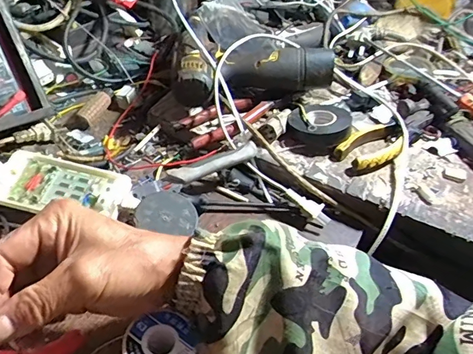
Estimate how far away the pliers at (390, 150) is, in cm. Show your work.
Edges: (333, 161), (432, 116)
True span across the view ≈ 13.1 cm
Span in the image = √((432 − 333)² + (161 − 116)²) = 109 px
Focal length ≈ 440 px
Depth = focal length × true span / span in the image = 440 × 13.1 / 109 = 52.9 cm
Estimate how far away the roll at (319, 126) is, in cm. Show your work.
Edges: (286, 128), (351, 128)
True span across the view ≈ 7.7 cm
Span in the image = 351 − 286 = 65 px
Depth = focal length × true span / span in the image = 440 × 7.7 / 65 = 52.1 cm
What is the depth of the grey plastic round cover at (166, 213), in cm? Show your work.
Edges: (135, 209), (198, 219)
True span across the view ≈ 5.9 cm
Span in the image = √((198 − 135)² + (219 − 209)²) = 64 px
Depth = focal length × true span / span in the image = 440 × 5.9 / 64 = 40.6 cm
